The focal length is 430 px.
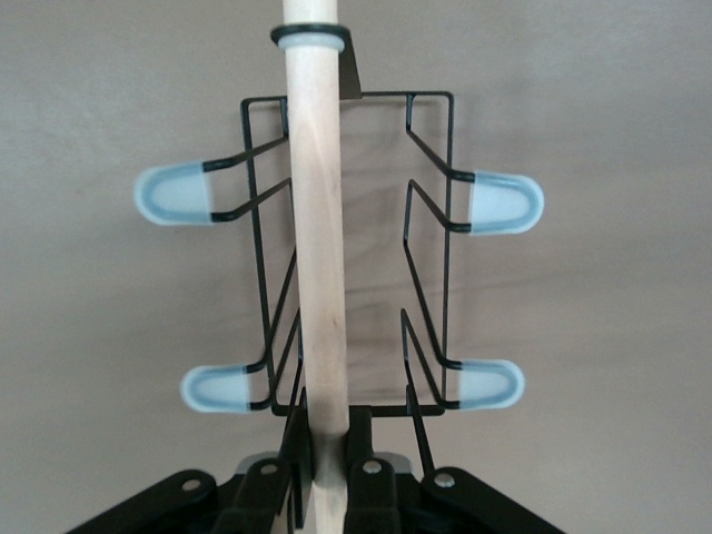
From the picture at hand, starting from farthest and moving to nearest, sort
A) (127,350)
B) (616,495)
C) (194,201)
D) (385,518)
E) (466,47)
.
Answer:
1. (616,495)
2. (127,350)
3. (466,47)
4. (194,201)
5. (385,518)

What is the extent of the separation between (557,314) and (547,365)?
1.75 inches

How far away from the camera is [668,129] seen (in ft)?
0.92

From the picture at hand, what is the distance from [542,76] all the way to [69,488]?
526 millimetres

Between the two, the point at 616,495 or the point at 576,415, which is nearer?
the point at 576,415

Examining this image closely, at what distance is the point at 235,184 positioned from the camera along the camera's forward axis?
0.30 meters

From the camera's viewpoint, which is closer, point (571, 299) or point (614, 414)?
point (571, 299)

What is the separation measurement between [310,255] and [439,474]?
6.8 cm

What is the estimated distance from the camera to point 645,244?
306mm

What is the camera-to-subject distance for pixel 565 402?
35.0 cm

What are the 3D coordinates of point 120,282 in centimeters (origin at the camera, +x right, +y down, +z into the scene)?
(-18.5, 0.8, 33.2)

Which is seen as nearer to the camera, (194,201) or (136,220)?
(194,201)

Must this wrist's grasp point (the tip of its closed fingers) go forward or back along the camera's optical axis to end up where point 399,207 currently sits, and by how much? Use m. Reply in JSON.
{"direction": "forward", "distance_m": 0.140}

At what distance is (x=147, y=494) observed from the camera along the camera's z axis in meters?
0.11

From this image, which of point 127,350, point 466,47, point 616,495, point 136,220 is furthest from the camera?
point 616,495

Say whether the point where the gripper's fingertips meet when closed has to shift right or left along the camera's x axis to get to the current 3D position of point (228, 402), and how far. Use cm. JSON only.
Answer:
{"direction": "left", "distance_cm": 3.7}

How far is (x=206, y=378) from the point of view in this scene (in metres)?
0.15

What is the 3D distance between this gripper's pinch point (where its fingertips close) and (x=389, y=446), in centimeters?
22.9

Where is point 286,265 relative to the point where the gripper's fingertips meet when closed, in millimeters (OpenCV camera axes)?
(-44, -67, 158)

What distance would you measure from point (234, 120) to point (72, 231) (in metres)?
0.15

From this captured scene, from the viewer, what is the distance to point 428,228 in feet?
1.01

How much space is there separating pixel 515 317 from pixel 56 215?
0.35 m

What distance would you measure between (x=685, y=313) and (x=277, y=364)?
315 millimetres

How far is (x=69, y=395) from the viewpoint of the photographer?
0.37m

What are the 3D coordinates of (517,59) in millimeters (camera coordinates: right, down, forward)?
(100, -135, 271)

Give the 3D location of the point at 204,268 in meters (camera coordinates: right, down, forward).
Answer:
(-0.117, -0.002, 0.325)

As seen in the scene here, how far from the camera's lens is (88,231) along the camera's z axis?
32.0 cm
